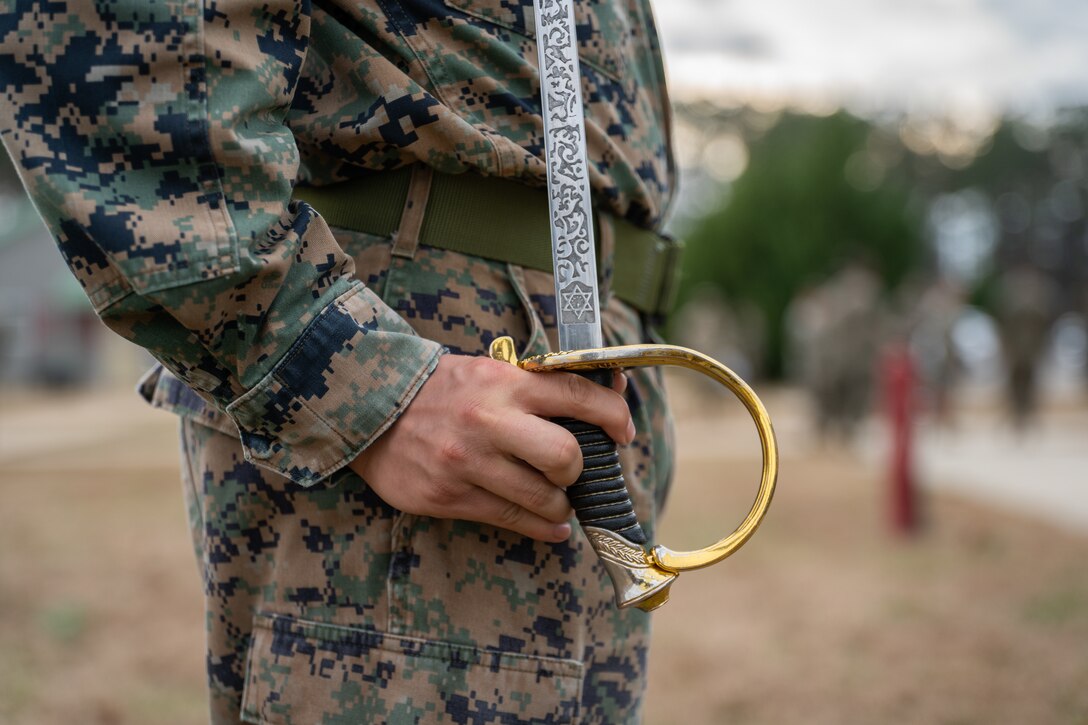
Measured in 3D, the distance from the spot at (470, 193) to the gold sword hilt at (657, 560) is 25.4 centimetres.
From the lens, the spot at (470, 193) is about 91.0 centimetres away.
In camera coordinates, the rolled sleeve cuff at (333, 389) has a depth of 83.6 centimetres.
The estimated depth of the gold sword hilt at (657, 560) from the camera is 82.1 centimetres.
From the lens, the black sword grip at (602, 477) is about 83.9 centimetres away.
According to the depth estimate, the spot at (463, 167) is 89.9 centimetres from the camera.
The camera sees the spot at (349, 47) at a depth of 89.6 centimetres.
